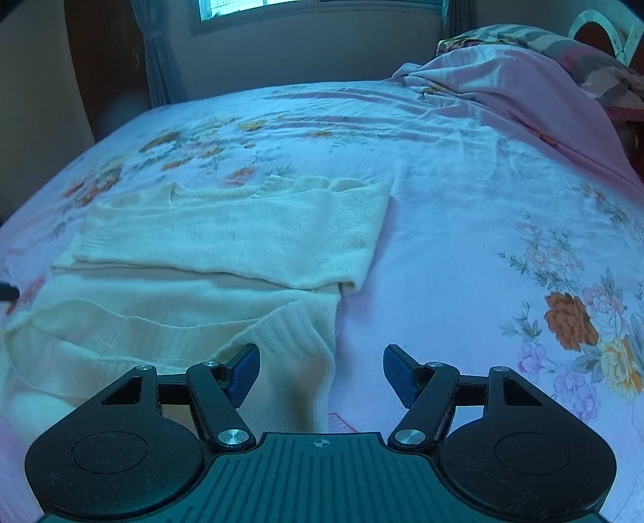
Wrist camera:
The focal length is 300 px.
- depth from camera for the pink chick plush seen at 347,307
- This photo doesn't show any pink chick plush.
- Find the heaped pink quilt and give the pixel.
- 523,81
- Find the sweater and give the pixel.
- 241,237
